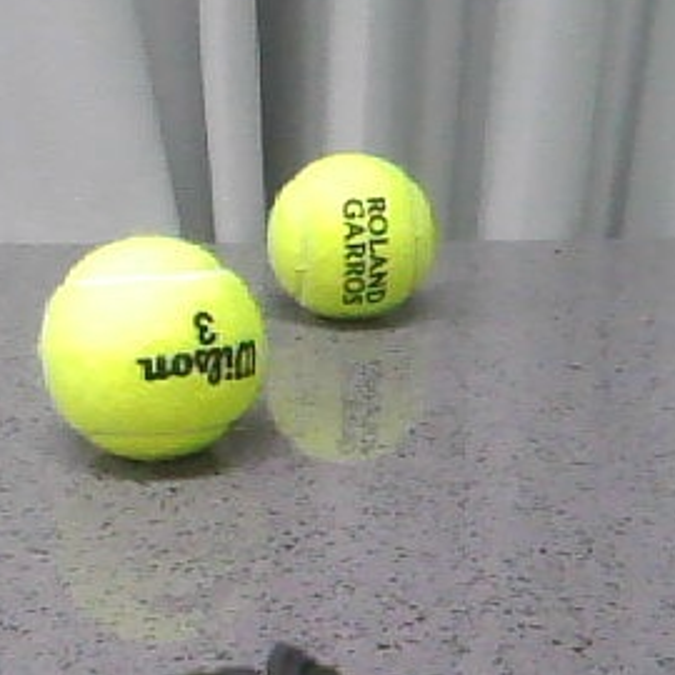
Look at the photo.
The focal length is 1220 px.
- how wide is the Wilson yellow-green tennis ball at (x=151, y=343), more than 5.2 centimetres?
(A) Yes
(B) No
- (A)
